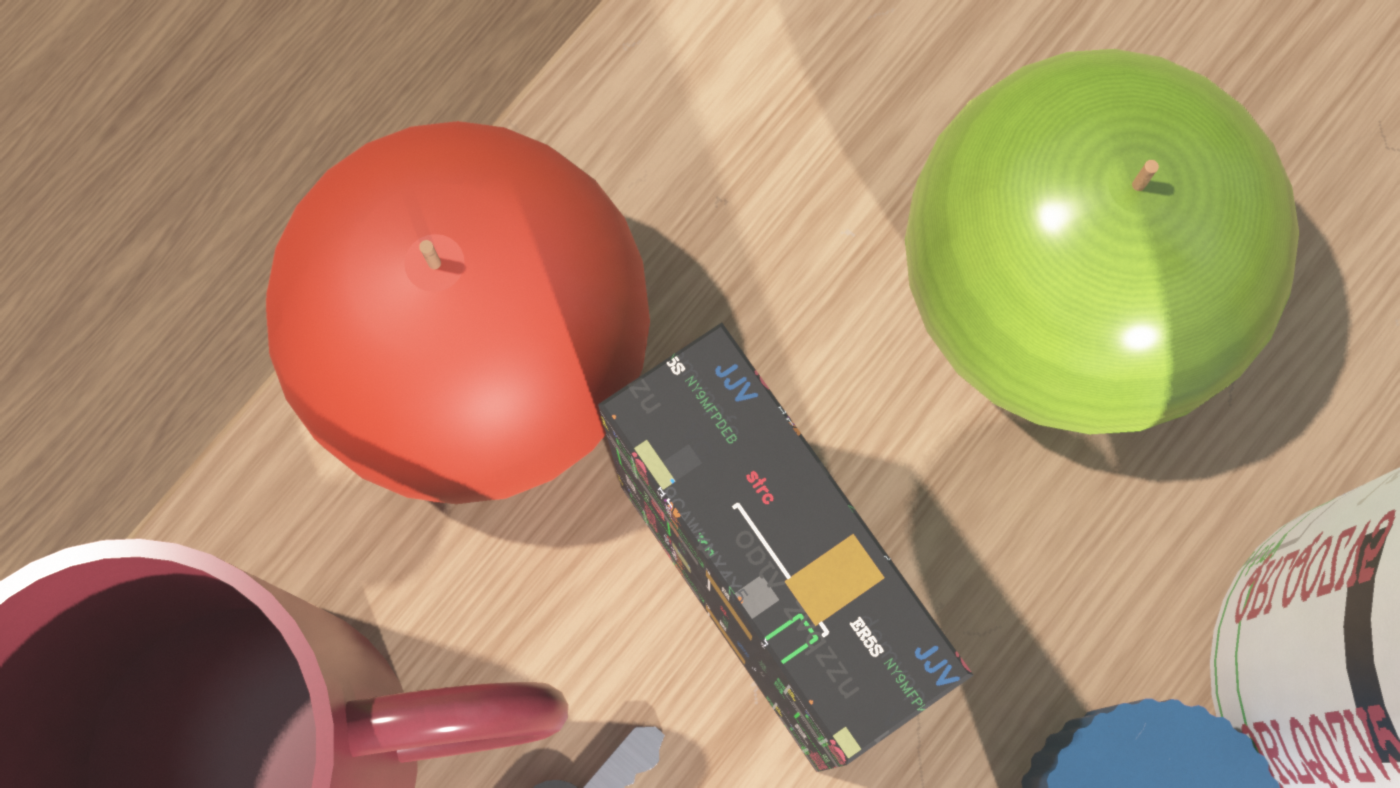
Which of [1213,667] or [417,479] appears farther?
[1213,667]

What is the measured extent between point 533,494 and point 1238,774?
160 mm

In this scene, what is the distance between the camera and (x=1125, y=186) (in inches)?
13.36

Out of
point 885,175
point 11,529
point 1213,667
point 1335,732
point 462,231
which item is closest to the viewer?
point 1335,732

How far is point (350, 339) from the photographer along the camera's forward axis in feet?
1.112

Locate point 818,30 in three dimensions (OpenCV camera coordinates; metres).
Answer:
(0.028, -0.086, 0.425)

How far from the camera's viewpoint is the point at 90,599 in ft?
1.102

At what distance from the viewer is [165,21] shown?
3.556 ft

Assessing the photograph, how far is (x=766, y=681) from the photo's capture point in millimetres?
356

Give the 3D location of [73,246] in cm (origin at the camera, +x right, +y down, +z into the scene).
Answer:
(-36.7, -8.6, 105.3)

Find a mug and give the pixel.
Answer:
[217,683]

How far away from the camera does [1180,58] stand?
0.423 meters

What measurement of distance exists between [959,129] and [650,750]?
0.146 meters

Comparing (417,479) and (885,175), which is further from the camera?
(885,175)

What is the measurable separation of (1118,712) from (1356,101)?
0.162 metres

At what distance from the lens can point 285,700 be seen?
1.271 ft

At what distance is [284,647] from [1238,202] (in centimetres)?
21.9

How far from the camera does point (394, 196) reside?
34.3 centimetres
